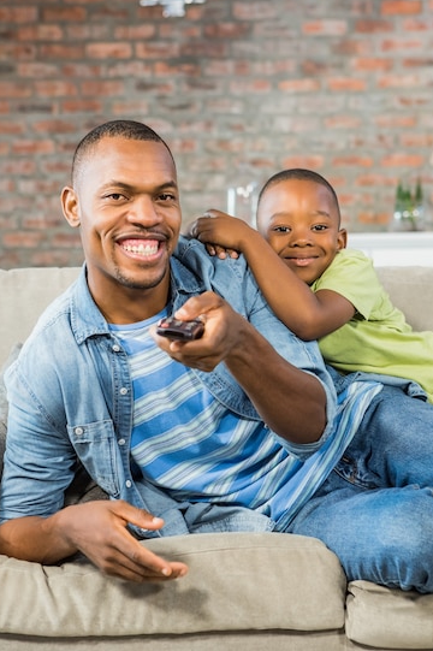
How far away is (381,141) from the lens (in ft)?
15.0

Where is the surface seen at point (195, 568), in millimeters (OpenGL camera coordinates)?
(-35, -407, -1567)

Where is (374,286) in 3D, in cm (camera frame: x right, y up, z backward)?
(35, 8, -203)

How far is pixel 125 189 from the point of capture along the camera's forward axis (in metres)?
1.66

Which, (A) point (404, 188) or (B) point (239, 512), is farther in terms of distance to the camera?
(A) point (404, 188)

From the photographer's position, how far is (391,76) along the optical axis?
4529 mm

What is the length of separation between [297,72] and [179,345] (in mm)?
3540

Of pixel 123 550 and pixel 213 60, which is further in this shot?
pixel 213 60

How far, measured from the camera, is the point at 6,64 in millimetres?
4719

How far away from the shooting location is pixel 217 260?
1837 mm

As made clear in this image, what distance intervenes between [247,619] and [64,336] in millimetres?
591

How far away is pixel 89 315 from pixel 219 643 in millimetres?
619

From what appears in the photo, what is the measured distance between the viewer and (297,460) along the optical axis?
1.76m

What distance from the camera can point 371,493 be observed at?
1.69 metres

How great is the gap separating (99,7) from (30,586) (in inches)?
146

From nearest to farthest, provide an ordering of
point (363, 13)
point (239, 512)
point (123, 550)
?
point (123, 550)
point (239, 512)
point (363, 13)

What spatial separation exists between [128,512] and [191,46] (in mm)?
3563

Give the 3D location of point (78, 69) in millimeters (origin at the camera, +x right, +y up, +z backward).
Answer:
(-697, 1296, -4687)

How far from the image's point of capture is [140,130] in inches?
67.3

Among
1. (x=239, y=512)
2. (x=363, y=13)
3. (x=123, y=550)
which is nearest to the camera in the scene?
(x=123, y=550)

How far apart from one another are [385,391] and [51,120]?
129 inches

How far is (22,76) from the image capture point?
4.72 metres

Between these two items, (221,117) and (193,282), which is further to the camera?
(221,117)
